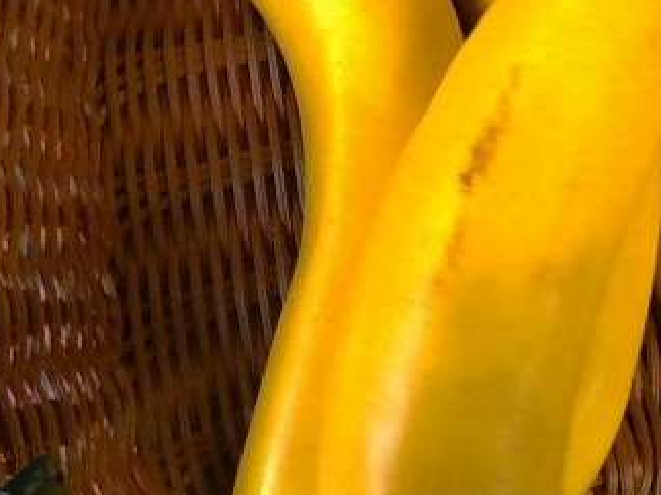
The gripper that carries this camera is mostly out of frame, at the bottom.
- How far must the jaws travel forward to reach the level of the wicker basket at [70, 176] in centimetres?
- About 10.4 cm
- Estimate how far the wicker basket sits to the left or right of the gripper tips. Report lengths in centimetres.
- 6.2 cm to the left
